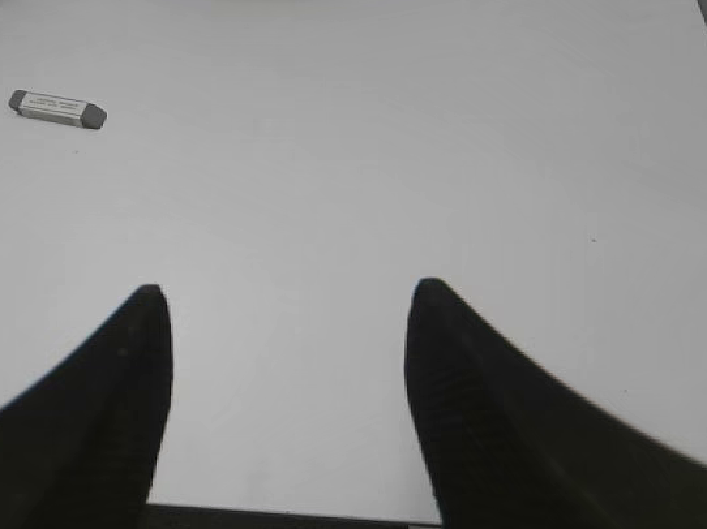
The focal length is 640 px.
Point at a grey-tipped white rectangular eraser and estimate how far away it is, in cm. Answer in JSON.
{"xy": [52, 108], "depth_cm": 44.3}
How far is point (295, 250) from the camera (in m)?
0.389
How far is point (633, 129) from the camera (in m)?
0.427
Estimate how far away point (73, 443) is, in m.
0.071
